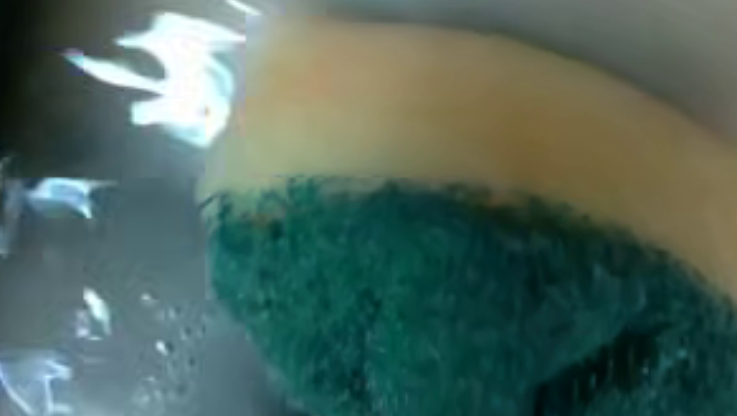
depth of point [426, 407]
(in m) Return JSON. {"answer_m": 0.086}
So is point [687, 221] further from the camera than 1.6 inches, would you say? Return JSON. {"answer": true}
